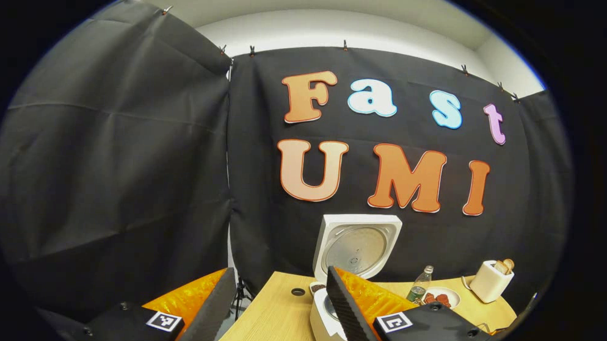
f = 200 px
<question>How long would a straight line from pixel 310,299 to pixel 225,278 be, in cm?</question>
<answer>67 cm</answer>
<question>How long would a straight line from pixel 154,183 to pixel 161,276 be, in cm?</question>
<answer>38 cm</answer>
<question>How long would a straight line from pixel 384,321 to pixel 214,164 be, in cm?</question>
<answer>86 cm</answer>
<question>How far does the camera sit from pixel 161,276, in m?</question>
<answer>0.45 m</answer>
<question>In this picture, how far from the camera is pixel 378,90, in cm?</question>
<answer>77 cm</answer>
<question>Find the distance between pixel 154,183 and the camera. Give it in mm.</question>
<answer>478 mm</answer>
